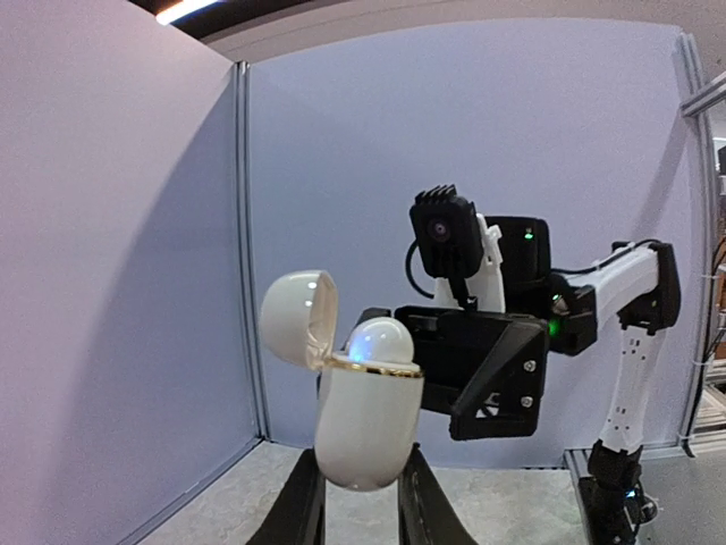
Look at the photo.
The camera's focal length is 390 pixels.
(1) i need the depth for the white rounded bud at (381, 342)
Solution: 8.3 cm
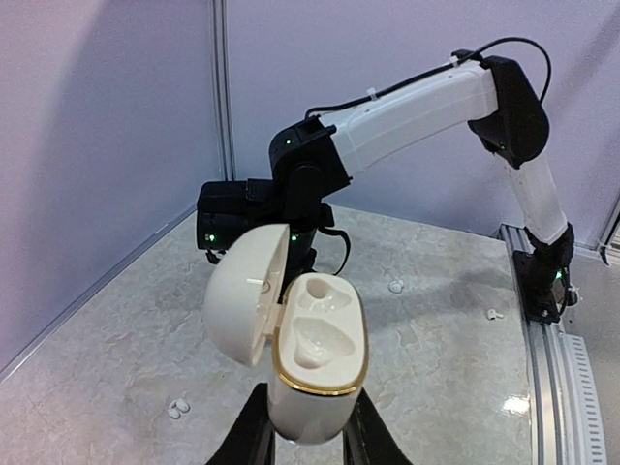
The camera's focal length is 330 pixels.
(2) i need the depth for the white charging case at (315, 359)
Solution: 7.0 cm
